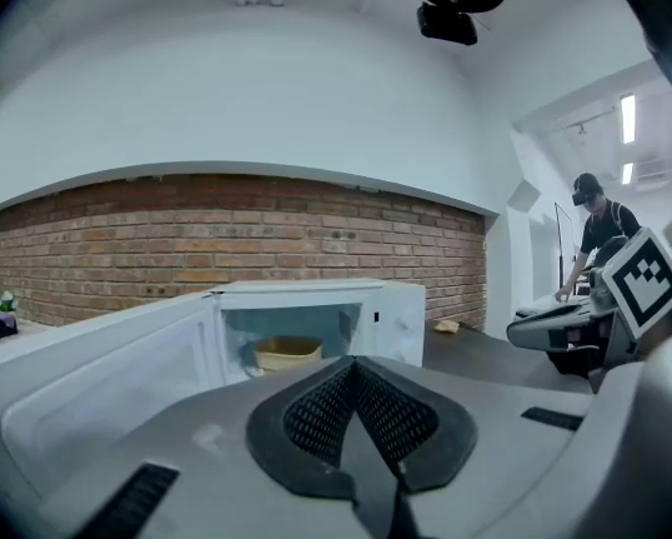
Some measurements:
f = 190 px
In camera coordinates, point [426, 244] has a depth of 0.94 m.
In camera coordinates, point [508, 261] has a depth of 0.94 m.
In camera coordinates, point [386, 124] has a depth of 0.72 m.
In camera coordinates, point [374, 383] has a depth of 0.09 m.
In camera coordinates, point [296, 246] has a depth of 0.74 m.
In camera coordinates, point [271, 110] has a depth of 0.58 m.
